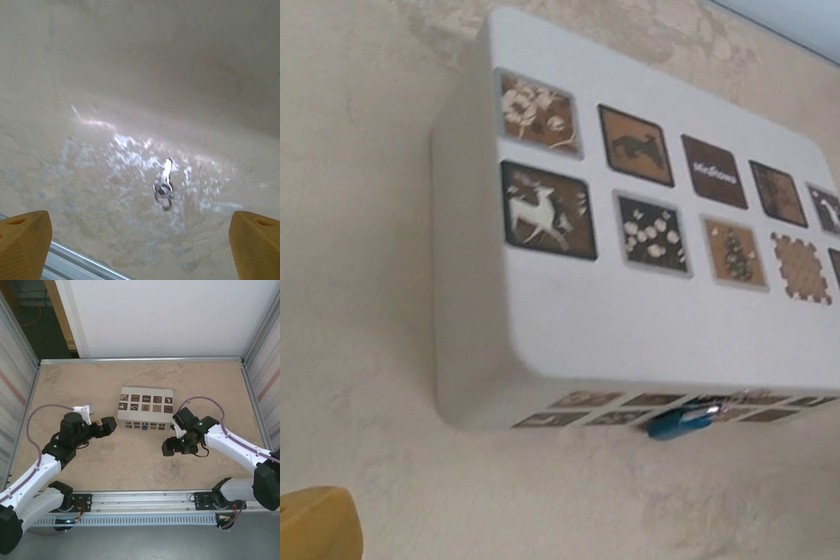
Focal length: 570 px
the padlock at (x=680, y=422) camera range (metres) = 0.284
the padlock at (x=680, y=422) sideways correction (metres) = right 0.023
